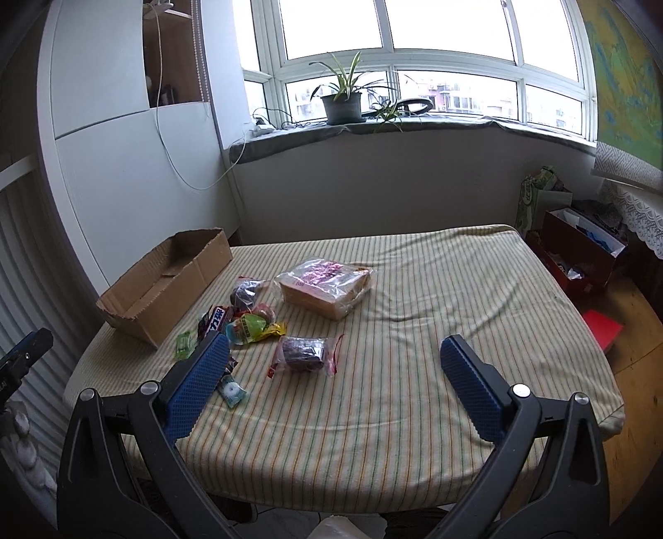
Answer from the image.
(1) How far off is point column 268, row 377 from whoever took this picture?
Solution: 0.248 m.
(2) How much is the distance from point column 476, row 202 to point column 268, row 377?
Solution: 0.871 m.
(3) Estimate depth: point column 141, row 294.
Solution: 0.404 m.
(4) distance from camera to point column 267, row 333?
Solution: 0.295 m.
